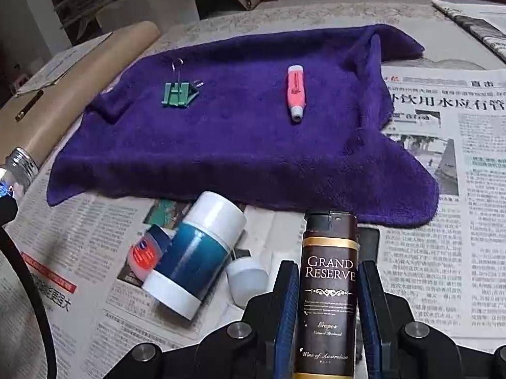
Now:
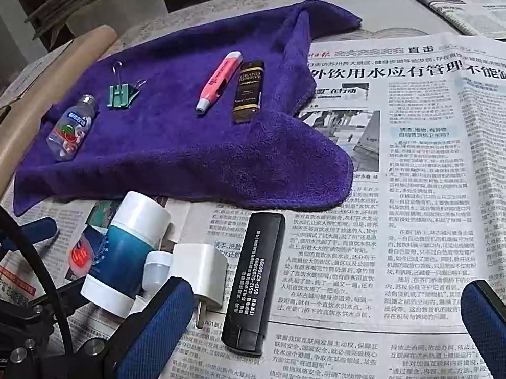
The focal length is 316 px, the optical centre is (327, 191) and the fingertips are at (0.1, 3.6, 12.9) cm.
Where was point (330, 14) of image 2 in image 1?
[398, 40]
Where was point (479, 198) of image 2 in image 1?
out of view
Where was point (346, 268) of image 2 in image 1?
[438, 281]
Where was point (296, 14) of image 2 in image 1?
[369, 36]
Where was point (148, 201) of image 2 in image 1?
[227, 205]
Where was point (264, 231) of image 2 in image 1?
[363, 244]
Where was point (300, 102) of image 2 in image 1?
[381, 124]
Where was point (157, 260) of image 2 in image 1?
[251, 265]
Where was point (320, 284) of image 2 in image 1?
[415, 295]
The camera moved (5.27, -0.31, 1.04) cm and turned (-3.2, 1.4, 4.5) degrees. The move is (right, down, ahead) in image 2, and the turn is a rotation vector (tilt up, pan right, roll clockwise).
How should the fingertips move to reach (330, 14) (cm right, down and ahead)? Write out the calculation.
Same point in image 1: (398, 40)
Lens distortion: too large to triangulate
Depth ≈ 28.7 cm
Right of the camera ≈ 0.4 cm
Down from the camera ≈ -18.2 cm
From the fingertips = (right, down, depth) - fingertips = (0.4, -18.2, 28.7) - (0.1, 3.6, 12.9) = (0.3, -21.8, 15.8) cm
If I closed now, would that point be between the fingertips? no
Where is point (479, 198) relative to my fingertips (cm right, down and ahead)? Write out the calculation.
Same point in image 1: out of view, so can't triangulate
Depth ≈ 17.0 cm
Right of the camera ≈ 9.0 cm
Down from the camera ≈ 0.4 cm
From the fingertips = (right, down, depth) - fingertips = (9.0, 0.4, 17.0) - (0.1, 3.6, 12.9) = (8.9, -3.2, 4.1) cm
If I closed now, would that point be between the fingertips? no
